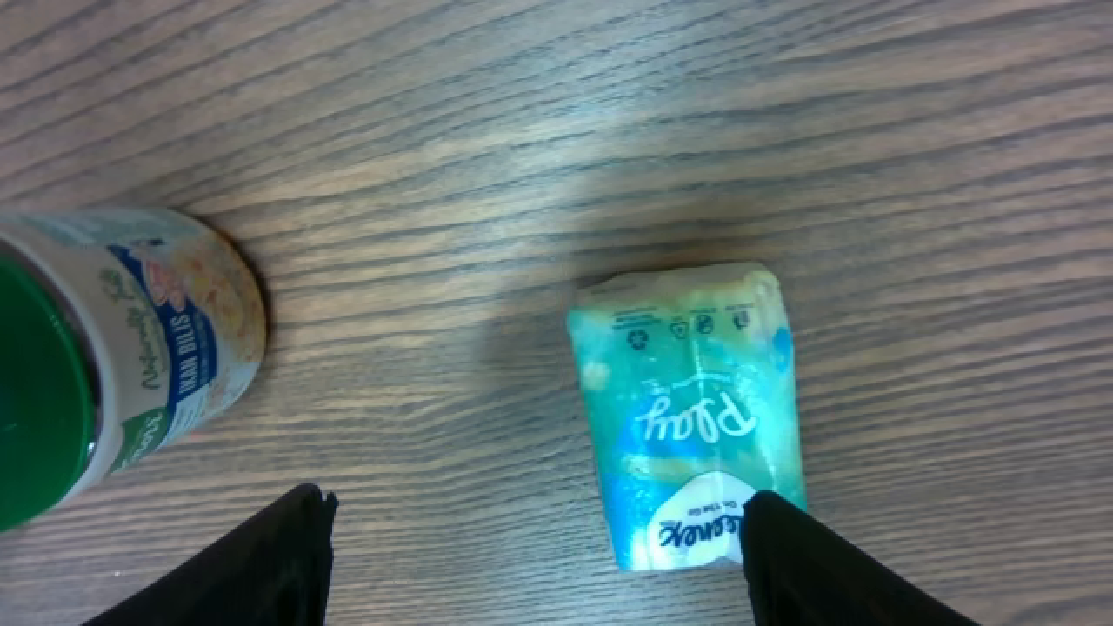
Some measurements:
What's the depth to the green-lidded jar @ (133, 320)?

12.3 centimeters

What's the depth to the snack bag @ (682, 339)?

13.0 centimeters

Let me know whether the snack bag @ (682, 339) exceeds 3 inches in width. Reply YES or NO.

NO

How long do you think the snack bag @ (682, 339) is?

7.5 centimeters

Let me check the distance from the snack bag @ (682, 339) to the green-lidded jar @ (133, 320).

12.2 centimeters

